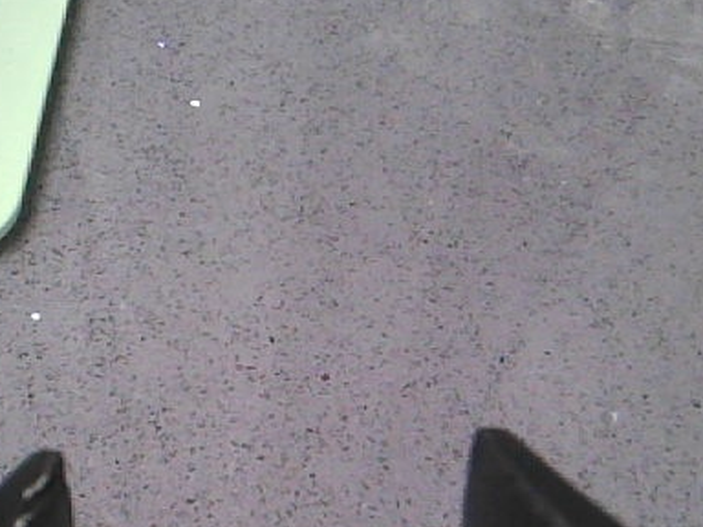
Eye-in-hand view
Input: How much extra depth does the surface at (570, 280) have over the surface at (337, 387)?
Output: About 5.3cm.
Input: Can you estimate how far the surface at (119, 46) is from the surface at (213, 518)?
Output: About 26.1cm.
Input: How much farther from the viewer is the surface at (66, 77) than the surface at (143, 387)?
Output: About 10.1cm.
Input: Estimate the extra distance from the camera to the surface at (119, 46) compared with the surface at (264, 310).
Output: About 9.0cm.
